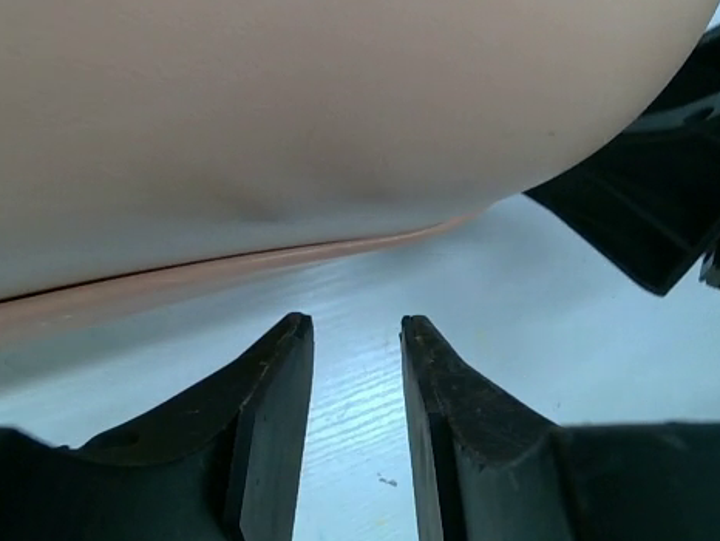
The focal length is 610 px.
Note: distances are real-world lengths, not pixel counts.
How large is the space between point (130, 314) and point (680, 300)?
0.334m

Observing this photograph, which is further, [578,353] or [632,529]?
[578,353]

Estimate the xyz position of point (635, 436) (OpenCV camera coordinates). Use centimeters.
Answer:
(1.5, 0.9, 3.3)

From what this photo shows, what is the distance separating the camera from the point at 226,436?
0.252ft

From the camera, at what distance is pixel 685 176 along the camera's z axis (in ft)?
0.632

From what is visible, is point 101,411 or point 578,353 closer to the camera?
point 101,411

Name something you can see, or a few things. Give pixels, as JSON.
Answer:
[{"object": "shell", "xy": [269, 68]}]

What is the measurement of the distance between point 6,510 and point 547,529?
32 mm

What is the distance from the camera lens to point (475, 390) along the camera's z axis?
95 millimetres

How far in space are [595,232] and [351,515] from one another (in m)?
0.176

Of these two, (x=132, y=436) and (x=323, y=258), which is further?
(x=323, y=258)

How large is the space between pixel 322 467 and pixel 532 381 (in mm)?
129

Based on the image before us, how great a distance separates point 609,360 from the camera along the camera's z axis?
0.361m

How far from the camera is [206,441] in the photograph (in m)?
0.073

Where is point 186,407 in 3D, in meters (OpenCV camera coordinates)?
(-0.026, 0.020, 0.090)

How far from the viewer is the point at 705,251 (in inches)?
7.75

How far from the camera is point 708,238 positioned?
19.4 cm

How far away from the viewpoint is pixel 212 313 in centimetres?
27.4
